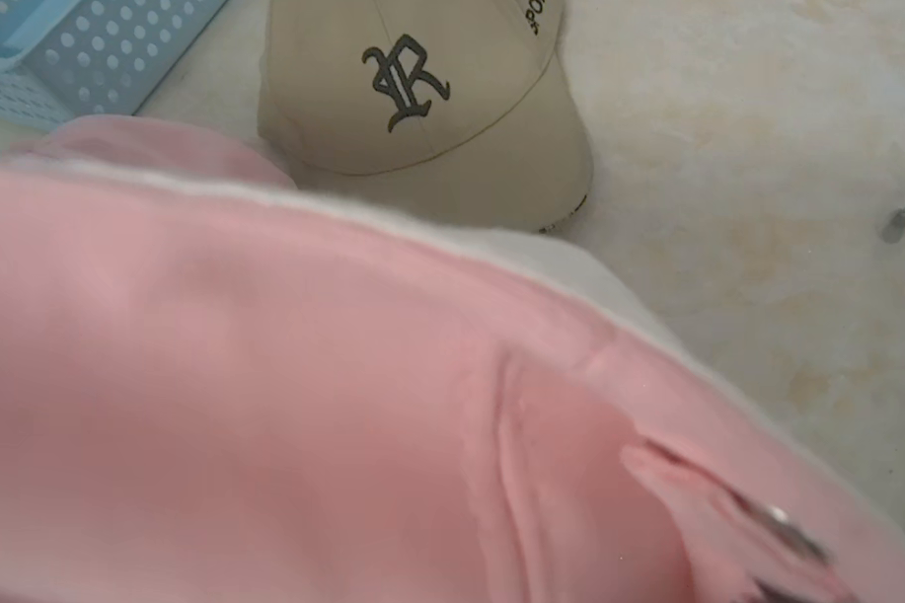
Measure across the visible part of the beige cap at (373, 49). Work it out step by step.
Real size ≈ 17.0 cm
Edges: (266, 34), (564, 76)
Size in the image = √((564 − 266)² + (76 − 34)²) = 301 px
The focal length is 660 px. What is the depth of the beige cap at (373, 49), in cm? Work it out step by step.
Depth = focal length × real size / size in the image = 660 × 17.0 / 301 = 37.3 cm
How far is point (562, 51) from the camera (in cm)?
42.3
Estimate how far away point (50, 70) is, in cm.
40.9
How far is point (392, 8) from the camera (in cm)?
34.4
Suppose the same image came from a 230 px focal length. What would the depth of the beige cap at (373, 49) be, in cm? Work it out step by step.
Depth = focal length × real size / size in the image = 230 × 17.0 / 301 = 13.0 cm
